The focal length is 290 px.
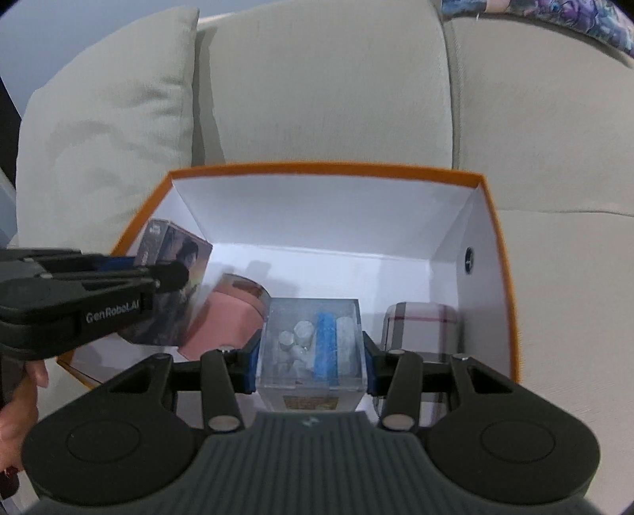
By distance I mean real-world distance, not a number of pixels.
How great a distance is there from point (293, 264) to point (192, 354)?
0.478 ft

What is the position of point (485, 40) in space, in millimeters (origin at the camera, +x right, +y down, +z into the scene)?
(195, -273, 230)

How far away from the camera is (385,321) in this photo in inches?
10.08

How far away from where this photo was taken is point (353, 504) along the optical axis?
3.5 cm

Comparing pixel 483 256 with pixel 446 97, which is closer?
pixel 483 256

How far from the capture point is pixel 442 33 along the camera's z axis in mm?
248

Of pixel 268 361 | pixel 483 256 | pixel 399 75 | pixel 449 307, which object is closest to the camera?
pixel 268 361

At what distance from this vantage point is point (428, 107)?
11.74 inches

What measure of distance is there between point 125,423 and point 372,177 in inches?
8.63

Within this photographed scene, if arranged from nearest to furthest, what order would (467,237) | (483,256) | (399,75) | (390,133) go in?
(483,256)
(467,237)
(399,75)
(390,133)

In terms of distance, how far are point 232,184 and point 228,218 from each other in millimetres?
54

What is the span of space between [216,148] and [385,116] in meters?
0.232

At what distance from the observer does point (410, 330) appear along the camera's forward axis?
0.238 meters

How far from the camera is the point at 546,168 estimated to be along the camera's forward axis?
29.6 cm

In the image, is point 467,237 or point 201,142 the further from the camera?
point 201,142

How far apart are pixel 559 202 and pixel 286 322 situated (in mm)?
428

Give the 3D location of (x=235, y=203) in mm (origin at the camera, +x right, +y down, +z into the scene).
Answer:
(-86, -66, 280)

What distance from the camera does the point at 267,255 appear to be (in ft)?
1.081

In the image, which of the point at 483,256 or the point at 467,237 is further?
the point at 467,237

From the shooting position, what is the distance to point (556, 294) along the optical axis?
25.1 cm

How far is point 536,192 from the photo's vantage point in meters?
0.323

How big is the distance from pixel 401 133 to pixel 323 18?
0.594ft

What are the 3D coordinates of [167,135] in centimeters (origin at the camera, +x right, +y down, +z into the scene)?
(-17.4, -15.2, 27.6)
